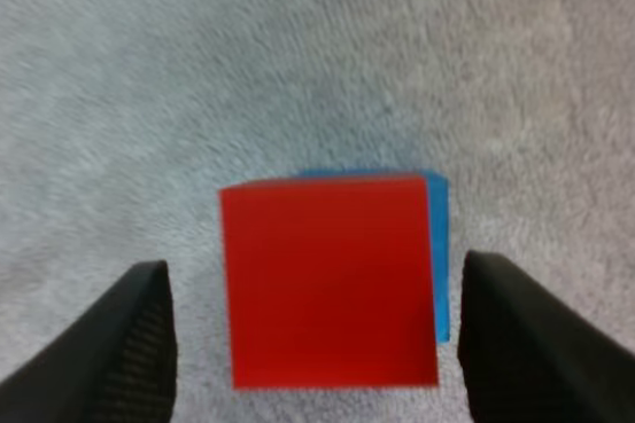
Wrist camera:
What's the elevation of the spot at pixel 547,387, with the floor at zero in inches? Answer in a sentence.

It's 5.2 inches up.

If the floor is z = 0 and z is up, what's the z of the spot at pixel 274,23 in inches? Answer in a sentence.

It's 0.0 inches up.

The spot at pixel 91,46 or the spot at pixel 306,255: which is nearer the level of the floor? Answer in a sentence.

It's the spot at pixel 91,46.

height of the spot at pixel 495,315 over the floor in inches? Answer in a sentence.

Its height is 4.4 inches.

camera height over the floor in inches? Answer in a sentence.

It's 8.5 inches up.

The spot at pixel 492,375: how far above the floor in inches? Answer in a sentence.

Its height is 4.3 inches.

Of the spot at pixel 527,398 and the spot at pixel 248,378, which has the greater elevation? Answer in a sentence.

The spot at pixel 527,398 is higher.

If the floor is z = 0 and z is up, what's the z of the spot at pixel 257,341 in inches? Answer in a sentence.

Its height is 3.8 inches.

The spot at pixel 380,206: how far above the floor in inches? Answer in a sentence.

It's 3.8 inches up.

